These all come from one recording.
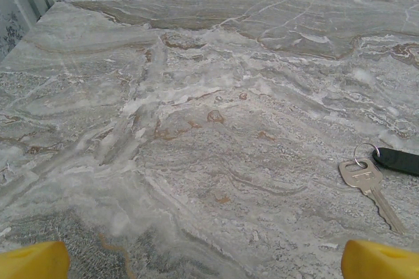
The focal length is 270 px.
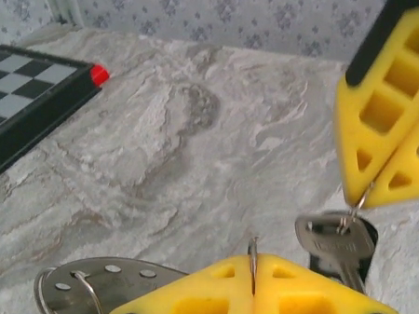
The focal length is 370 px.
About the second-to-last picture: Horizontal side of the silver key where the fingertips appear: left
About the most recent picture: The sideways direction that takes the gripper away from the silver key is left.
